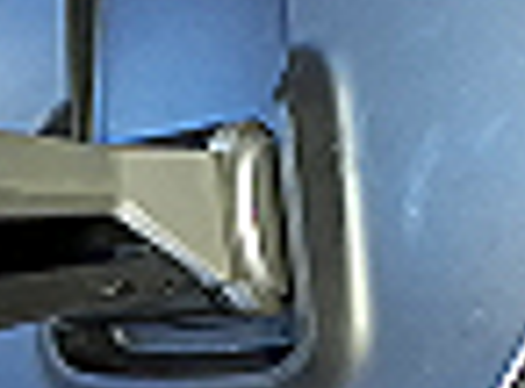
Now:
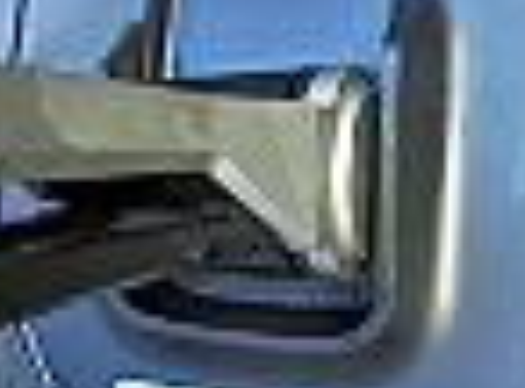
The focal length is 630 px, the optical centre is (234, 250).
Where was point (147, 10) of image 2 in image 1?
[70, 92]
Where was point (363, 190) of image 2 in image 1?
[271, 229]
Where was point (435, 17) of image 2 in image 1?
[319, 73]
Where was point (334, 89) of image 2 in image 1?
[233, 140]
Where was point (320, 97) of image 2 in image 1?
[219, 147]
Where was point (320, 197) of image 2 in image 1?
[228, 235]
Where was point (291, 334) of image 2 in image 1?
[226, 374]
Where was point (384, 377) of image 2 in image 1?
out of view
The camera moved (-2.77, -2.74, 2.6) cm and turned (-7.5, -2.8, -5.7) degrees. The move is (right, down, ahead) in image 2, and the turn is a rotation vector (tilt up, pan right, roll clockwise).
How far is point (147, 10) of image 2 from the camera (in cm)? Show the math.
Same point in image 1: (70, 92)
Lens distortion: small
With the camera's turn undone = (70, 92) rotated by (7.5, 2.8, 5.7) degrees = (117, -12)
Parallax in x = 117 − 147 = -30 px
Pixels from centre = 117 − 234 = -117 px
Depth = (focal length × move right − pixels from centre × move ahead) / parallax = (630 × (-2.77) − (-117) × 2.6) / (-30) = (-1745.1 − (-304.2)) / (-30) = -1440.9 / (-30) = 48.0 cm
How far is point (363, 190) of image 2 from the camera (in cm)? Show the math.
Same point in image 1: (271, 229)
Lens distortion: small
With the camera's turn undone = (271, 229) rotated by (7.5, 2.8, 5.7) degrees = (309, 151)
Parallax in x = 309 − 363 = -54 px
Pixels from centre = 309 − 234 = 75 px
Depth = (focal length × move right − pixels from centre × move ahead) / parallax = (630 × (-2.77) − 75 × 2.6) / (-54) = (-1745.1 − 195) / (-54) = -1940.1 / (-54) = 35.9 cm
